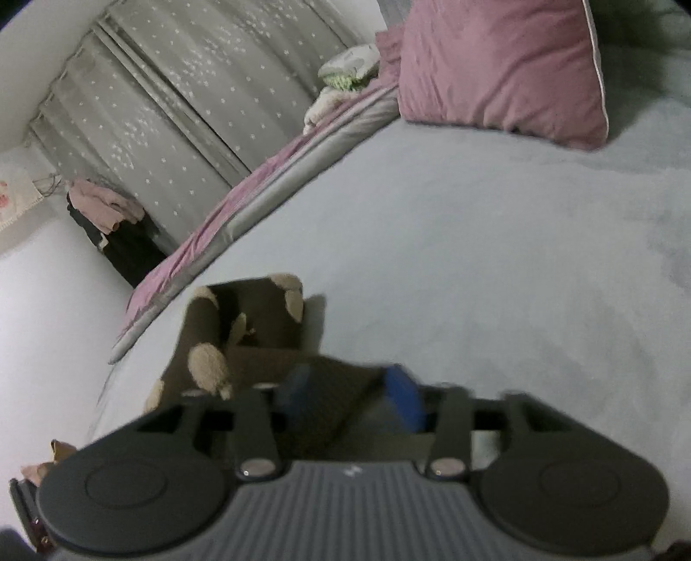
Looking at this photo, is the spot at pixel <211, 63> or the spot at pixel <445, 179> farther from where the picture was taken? the spot at pixel <211, 63>
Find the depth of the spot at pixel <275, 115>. 78.1in
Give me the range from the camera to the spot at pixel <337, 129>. 34.0in
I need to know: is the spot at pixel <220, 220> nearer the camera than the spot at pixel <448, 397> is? no
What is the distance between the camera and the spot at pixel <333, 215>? 23.2in
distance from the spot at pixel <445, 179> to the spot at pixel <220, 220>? 33.2in
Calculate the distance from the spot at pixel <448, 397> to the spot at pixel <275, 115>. 94.1in
